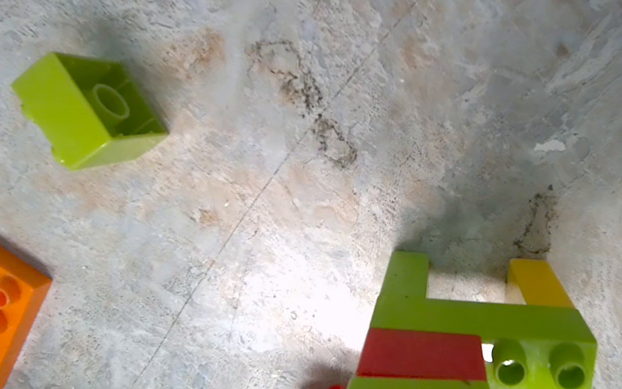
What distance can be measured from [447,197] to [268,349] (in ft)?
0.333

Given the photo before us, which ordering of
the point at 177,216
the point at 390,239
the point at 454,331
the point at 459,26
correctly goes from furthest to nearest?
the point at 177,216
the point at 390,239
the point at 459,26
the point at 454,331

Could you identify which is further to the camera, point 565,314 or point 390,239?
point 390,239

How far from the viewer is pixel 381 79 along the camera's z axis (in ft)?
0.532

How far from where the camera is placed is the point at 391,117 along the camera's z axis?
6.44 inches

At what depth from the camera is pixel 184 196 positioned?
191mm

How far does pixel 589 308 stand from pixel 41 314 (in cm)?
24.1

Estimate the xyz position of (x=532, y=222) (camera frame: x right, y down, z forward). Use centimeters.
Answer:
(9.0, 1.0, 15.6)

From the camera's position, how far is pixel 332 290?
0.598ft

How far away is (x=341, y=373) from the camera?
189 millimetres

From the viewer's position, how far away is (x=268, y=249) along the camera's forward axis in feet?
0.611

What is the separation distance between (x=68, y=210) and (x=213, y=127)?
7.3 cm

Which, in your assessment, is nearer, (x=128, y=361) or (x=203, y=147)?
(x=203, y=147)

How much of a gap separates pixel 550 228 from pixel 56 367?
0.229 metres

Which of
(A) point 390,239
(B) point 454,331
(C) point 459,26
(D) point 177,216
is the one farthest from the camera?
(D) point 177,216

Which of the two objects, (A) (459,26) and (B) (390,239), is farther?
(B) (390,239)

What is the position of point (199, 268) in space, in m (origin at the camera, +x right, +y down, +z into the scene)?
(-0.045, 0.030, 0.195)

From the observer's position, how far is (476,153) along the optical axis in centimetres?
15.7

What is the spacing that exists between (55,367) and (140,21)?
152 mm

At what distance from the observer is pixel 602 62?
0.459ft

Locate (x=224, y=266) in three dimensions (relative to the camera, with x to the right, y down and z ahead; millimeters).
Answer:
(-34, 29, 193)

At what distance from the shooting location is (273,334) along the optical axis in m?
0.193

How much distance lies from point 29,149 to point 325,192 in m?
0.122
